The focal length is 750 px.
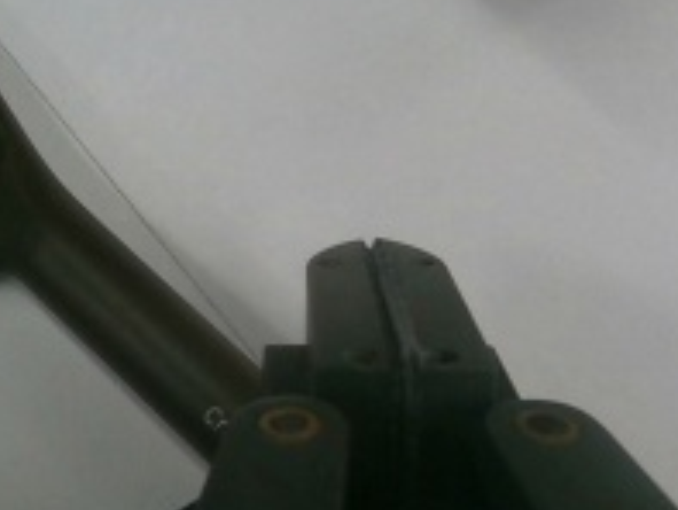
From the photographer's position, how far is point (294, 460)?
6.6cm

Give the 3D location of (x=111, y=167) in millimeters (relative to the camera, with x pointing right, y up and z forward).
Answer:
(-48, 18, 155)

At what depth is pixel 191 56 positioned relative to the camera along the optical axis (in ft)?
0.524

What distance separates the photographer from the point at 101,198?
15.4 cm

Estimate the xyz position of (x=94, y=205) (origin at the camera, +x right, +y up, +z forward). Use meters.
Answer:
(-0.051, 0.010, 0.153)

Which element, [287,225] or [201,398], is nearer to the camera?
[201,398]

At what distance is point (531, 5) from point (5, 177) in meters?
0.114

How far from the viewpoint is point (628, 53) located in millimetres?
161

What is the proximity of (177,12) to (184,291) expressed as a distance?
6.1 centimetres

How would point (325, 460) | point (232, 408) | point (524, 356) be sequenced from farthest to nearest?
point (524, 356)
point (232, 408)
point (325, 460)

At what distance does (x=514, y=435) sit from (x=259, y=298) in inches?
3.36

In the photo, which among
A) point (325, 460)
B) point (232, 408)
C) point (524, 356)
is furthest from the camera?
point (524, 356)

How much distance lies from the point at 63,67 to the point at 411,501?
12.4cm

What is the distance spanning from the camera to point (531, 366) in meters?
0.148

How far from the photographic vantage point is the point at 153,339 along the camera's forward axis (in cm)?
13.2

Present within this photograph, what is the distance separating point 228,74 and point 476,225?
61 millimetres

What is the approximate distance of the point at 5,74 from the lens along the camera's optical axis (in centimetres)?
15.9

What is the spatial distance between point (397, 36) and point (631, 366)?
0.083 meters

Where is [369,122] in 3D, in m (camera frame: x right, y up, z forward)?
(0.006, 0.028, 0.157)

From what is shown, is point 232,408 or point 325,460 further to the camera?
point 232,408

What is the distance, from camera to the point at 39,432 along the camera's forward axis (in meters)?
0.145

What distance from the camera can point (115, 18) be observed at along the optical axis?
16.1cm

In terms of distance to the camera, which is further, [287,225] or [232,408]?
[287,225]
